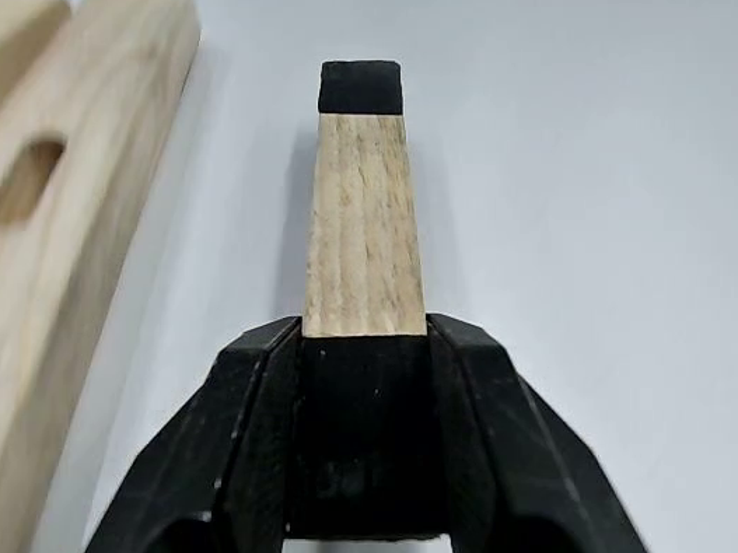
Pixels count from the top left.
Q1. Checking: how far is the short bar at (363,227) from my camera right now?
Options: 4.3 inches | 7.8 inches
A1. 4.3 inches

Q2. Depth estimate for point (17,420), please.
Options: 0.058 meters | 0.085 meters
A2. 0.085 meters

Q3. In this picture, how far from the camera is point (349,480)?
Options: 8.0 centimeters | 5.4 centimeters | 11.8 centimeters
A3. 8.0 centimeters

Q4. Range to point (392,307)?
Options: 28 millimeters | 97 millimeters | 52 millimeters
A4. 97 millimeters

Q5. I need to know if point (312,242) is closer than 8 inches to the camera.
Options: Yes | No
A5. Yes

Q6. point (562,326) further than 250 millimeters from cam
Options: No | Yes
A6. No

